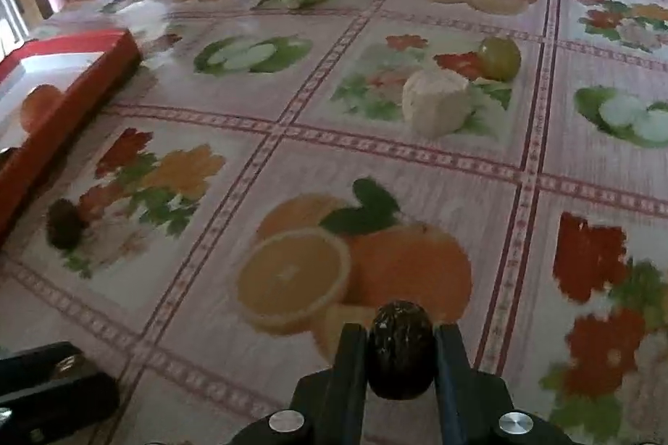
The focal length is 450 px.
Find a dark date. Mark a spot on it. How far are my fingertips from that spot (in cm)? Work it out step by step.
Where the fingertips would meet: pixel (399, 345), depth ≈ 12.9 cm
Dark date: pixel (400, 351), depth ≈ 10.9 cm
Forward = object depth - fingertip depth = 10.9 - 12.9 = -2.0 cm
Right of the fingertips ≈ 0.0 cm
Down from the fingertips ≈ -0.4 cm
Distance = sqrt(forward^2 + right^2 + down^2) = sqrt((-2.0)^2 + 0.0^2 + (-0.4)^2) = 2.0 cm
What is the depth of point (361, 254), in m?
0.166
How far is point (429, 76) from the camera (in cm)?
19.5
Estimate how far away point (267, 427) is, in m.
0.075
